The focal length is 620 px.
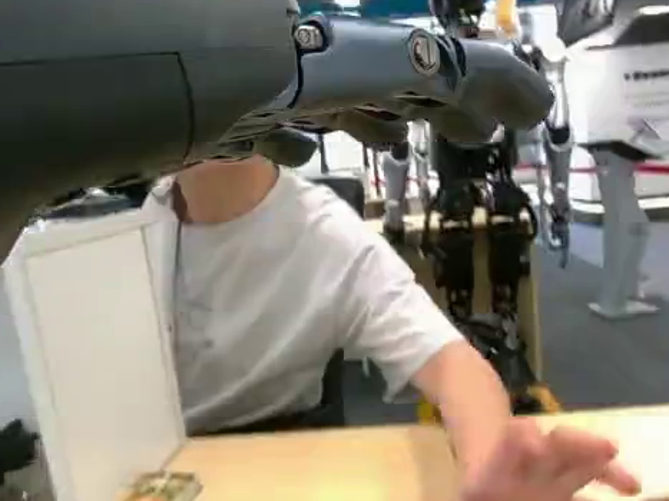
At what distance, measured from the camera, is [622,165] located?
10.519ft

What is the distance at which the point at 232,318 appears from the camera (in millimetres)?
730

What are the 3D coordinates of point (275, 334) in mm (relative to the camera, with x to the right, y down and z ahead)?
(-67, 98, 727)

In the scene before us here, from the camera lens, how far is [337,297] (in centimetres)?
70.1

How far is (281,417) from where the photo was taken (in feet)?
2.553

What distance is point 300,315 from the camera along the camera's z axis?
0.722 metres

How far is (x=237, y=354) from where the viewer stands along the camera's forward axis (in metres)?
0.729

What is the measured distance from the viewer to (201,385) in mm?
739

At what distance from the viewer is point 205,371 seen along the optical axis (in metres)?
0.732

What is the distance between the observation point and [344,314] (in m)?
0.704
